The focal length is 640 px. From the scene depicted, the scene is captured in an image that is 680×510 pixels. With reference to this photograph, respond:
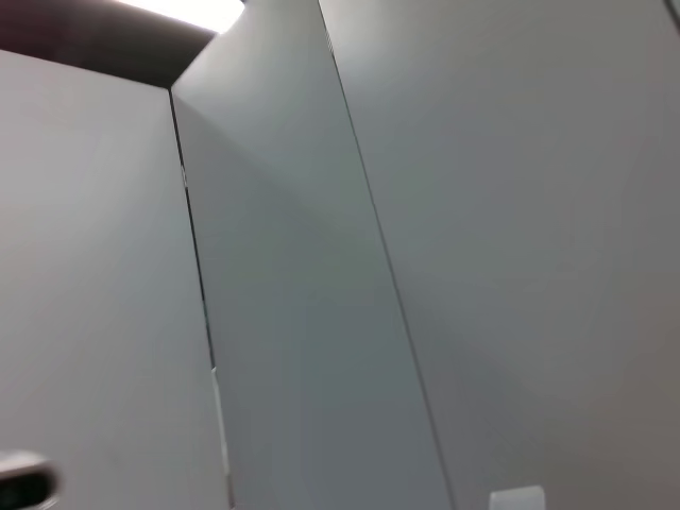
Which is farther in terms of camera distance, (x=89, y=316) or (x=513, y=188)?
(x=89, y=316)

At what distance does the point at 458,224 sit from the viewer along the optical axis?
706 mm

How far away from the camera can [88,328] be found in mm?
919

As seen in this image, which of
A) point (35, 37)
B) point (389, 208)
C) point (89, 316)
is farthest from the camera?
point (35, 37)

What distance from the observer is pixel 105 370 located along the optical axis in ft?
2.986

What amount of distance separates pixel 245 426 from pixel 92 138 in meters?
0.524

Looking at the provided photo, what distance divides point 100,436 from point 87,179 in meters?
0.397

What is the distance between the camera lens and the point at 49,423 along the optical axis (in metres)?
0.840

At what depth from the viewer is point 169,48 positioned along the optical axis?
280.8 cm

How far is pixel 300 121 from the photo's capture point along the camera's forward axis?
36.29 inches

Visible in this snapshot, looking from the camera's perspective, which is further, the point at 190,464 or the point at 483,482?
the point at 190,464

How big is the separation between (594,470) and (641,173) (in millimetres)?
265

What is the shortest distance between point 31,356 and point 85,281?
13.5 centimetres

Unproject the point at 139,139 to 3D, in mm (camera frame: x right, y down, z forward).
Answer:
(-355, -200, 1107)

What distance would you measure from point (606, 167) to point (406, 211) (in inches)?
9.48

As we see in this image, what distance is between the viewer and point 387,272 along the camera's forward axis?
30.62 inches

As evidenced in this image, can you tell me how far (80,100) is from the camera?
1066 mm

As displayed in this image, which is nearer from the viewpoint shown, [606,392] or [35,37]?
[606,392]

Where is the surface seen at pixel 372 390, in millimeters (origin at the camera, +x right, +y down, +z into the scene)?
(30, 162, 780)

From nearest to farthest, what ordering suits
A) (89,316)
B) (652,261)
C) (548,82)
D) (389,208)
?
(652,261) → (548,82) → (389,208) → (89,316)

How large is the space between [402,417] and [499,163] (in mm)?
307

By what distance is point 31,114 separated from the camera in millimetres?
1000

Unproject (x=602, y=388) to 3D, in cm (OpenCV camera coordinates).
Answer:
(22.7, 11.7, 57.6)
